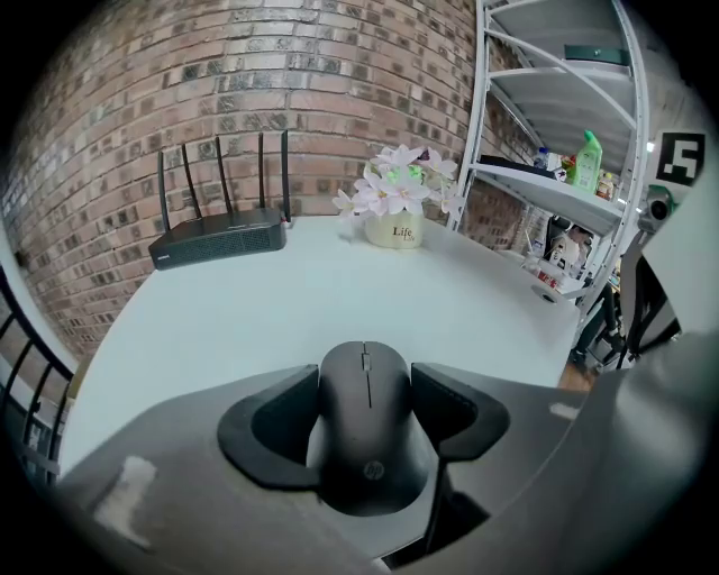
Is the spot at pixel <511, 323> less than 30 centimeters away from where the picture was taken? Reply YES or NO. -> YES
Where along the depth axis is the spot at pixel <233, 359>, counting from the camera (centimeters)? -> About 11.2 centimeters
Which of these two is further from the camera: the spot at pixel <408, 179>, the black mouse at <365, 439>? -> The spot at pixel <408, 179>
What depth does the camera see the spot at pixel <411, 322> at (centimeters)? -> About 17.1 centimeters
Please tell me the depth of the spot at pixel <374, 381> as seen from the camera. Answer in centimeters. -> About 8.8 centimeters
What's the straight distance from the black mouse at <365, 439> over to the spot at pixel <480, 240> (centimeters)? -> About 115.1 centimeters
